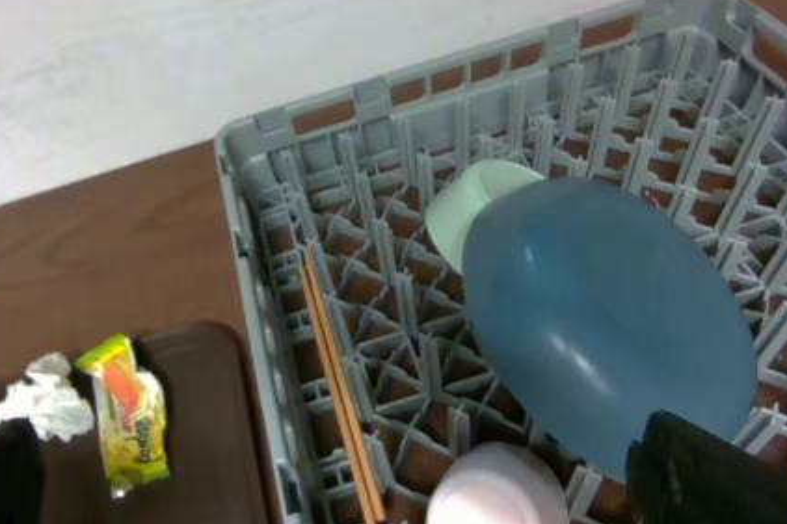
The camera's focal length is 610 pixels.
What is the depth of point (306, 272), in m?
0.519
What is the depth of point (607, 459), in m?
0.313
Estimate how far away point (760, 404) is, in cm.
39.9
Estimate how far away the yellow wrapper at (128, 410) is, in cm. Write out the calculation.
Physical size ≈ 12.2 cm
Edges: (109, 339), (147, 482)
Apparent size = √((147 - 109)² + (482 - 339)²) = 148 px
Depth = focal length × physical size / apparent size = 610 × 12.2 / 148 = 50.3 cm
